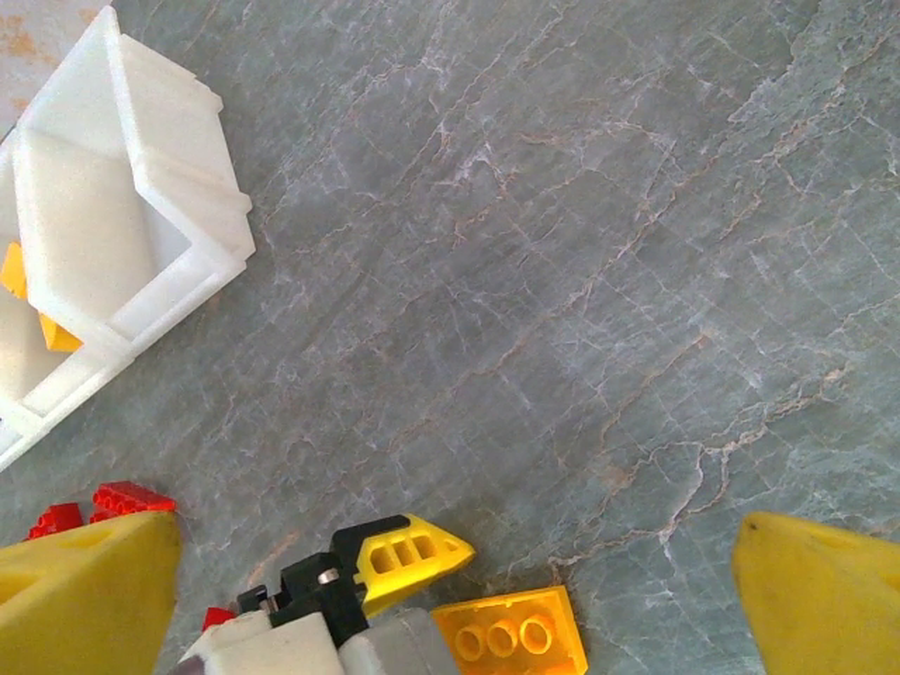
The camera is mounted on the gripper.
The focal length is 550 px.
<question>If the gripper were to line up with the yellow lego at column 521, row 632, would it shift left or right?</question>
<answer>Hmm, right.</answer>
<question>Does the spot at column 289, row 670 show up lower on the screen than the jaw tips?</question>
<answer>Yes.</answer>
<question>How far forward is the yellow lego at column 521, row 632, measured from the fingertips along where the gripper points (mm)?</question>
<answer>I'd say 78 mm.</answer>
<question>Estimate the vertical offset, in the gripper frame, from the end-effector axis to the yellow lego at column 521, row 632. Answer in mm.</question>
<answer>Shift 135 mm down.</answer>
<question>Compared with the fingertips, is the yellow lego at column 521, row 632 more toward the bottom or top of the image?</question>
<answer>The yellow lego at column 521, row 632 is nearer the bottom of the image than the fingertips.</answer>
